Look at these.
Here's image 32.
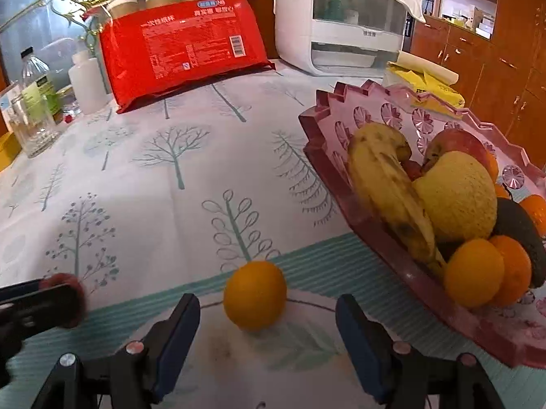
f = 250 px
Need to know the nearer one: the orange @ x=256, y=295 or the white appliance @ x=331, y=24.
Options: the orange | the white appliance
the orange

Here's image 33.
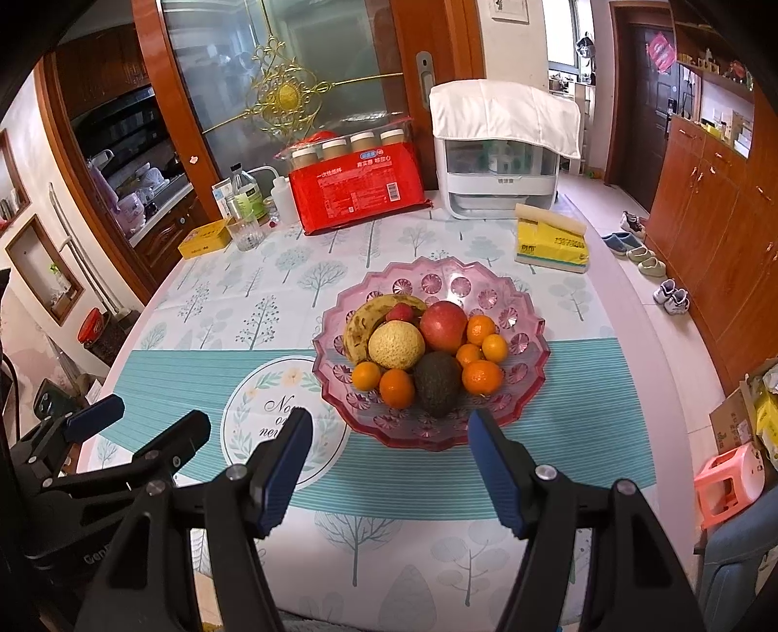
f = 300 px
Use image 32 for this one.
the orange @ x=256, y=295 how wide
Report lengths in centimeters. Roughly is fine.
3 centimetres.

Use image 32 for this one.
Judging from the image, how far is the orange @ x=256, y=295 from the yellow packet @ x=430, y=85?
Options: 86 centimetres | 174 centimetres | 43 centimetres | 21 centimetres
43 centimetres

